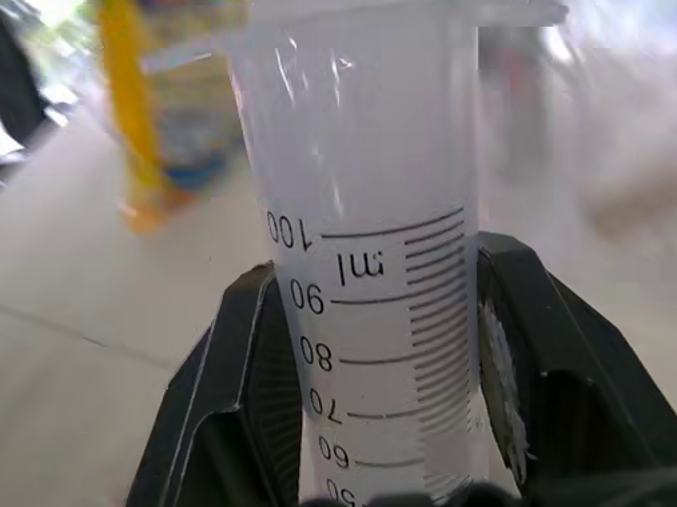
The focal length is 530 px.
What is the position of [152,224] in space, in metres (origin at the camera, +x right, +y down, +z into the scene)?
(-0.138, -0.021, 0.390)

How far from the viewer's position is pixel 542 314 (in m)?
0.066

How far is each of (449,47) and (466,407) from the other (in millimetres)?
57

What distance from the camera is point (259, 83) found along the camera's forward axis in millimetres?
72

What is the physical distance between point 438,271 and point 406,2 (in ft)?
0.122

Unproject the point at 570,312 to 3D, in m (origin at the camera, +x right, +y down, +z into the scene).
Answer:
(0.029, 0.007, 0.065)

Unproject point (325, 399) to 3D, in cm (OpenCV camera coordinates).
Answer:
(-0.2, 2.4, 8.6)

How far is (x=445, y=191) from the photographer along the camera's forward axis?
0.075 meters

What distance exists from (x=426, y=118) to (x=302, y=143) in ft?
0.057

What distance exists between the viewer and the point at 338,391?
8.5 centimetres

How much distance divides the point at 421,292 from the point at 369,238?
12mm

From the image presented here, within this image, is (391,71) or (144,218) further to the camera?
(144,218)

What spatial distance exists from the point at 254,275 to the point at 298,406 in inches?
0.86

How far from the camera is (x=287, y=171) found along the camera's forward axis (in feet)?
0.243

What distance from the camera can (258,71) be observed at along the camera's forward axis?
0.235 feet

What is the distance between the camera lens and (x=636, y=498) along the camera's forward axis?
0.191 feet

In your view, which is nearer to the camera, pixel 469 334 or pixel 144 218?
pixel 469 334

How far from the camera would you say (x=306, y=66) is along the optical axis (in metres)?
0.069

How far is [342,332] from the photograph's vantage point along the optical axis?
0.262ft
